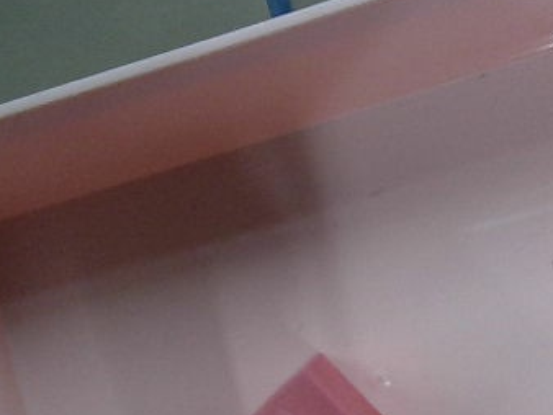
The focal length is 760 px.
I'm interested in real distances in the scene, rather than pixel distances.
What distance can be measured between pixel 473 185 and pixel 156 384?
0.16 meters

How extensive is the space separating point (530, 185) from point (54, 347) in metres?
0.21

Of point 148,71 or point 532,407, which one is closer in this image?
point 148,71

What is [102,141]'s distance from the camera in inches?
10.89

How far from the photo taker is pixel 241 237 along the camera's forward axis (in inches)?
12.67

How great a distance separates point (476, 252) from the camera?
12.09 inches

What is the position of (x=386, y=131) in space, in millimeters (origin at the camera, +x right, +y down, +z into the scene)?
(46, -32, 318)

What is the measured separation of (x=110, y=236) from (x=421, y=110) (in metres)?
0.14

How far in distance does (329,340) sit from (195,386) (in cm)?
6.0

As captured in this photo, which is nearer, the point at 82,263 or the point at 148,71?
the point at 148,71

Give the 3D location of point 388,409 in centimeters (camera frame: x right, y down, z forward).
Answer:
(4.6, 8.3, 30.6)

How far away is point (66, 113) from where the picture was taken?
0.802 feet

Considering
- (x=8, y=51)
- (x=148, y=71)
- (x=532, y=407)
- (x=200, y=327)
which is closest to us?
(x=148, y=71)

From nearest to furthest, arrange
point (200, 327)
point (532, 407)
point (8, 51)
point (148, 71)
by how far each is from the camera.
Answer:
point (148, 71)
point (532, 407)
point (200, 327)
point (8, 51)

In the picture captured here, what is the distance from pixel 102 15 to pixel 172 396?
16.9cm

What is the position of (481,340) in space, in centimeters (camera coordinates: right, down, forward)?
(8.4, 5.4, 30.3)

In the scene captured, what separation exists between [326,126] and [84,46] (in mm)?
113

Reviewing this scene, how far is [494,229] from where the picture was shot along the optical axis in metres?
0.31

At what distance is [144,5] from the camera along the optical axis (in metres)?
0.34

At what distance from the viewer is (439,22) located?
0.25m

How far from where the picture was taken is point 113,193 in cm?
33.3

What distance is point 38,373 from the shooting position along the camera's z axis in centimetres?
32.9

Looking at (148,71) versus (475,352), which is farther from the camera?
(475,352)
